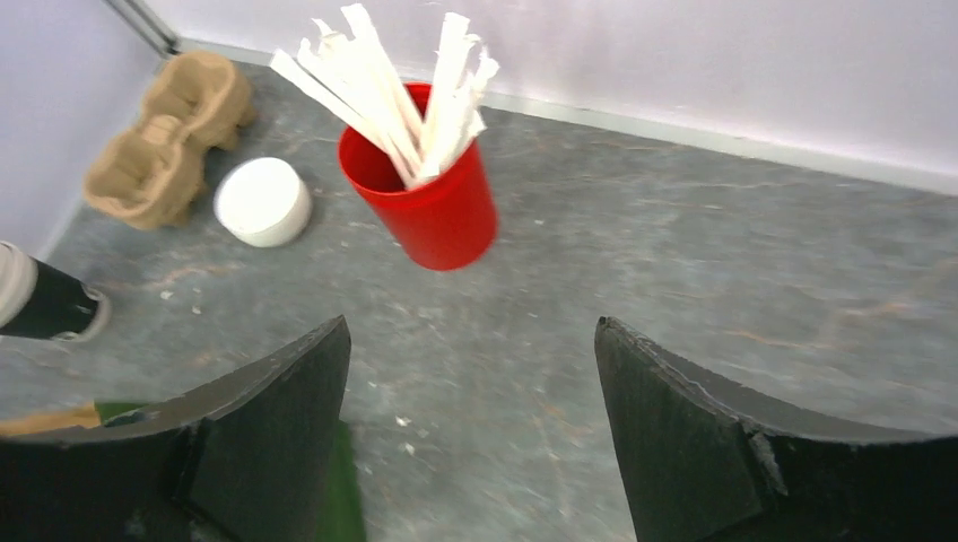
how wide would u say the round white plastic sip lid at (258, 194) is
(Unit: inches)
Maybe 3.6 inches.
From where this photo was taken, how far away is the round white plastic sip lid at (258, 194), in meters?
About 0.514 meters.
